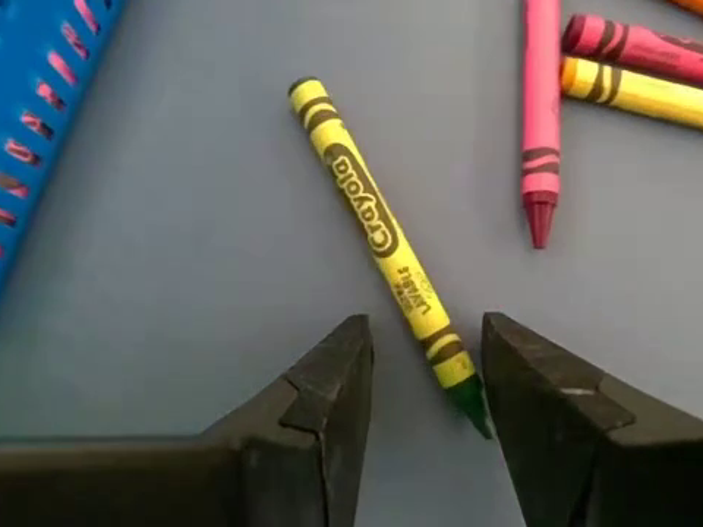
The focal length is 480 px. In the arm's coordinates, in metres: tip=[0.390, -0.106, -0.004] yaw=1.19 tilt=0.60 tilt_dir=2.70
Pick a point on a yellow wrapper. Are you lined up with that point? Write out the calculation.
Yellow wrapper: pixel (378, 232)
Going straight down, the gripper lands at: (421, 342)
Offset right in the picture: about -0.011 m
Offset up in the picture: about 0.024 m
Picture right, in the arm's axes = (cos(yaw), sin(yaw)) = (cos(1.19), sin(1.19)) = (0.372, 0.928)
Picture up, in the arm's axes = (-sin(yaw), cos(yaw)) = (-0.928, 0.372)
Move = offset right * picture right + offset up * picture up = -0.011 * (0.372, 0.928) + 0.024 * (-0.928, 0.372) = (-0.026, -0.001) m
Target = tip + move = (0.390, -0.106) + (-0.026, -0.001) = (0.364, -0.107) m
Length of the move = sqrt((-0.026)^2 + (-0.001)^2) = 0.026 m
Lined up (within 0.02 m)? 0.026 >= 0.02, so no
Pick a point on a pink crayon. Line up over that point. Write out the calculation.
Pink crayon: pixel (541, 119)
Going straight down, the gripper lands at: (421, 342)
Offset right in the picture: about 0.028 m
Offset up in the picture: about 0.052 m
Picture right, in the arm's axes = (cos(yaw), sin(yaw)) = (cos(1.19), sin(1.19)) = (0.372, 0.928)
Picture up, in the arm's axes = (-sin(yaw), cos(yaw)) = (-0.928, 0.372)
Move = offset right * picture right + offset up * picture up = 0.028 * (0.372, 0.928) + 0.052 * (-0.928, 0.372) = (-0.038, 0.045) m
Target = tip + move = (0.390, -0.106) + (-0.038, 0.045) = (0.352, -0.061) m
Length of the move = sqrt((-0.038)^2 + 0.045^2) = 0.059 m
Lined up to begin with (within 0.02 m)? 0.059 >= 0.02, so no
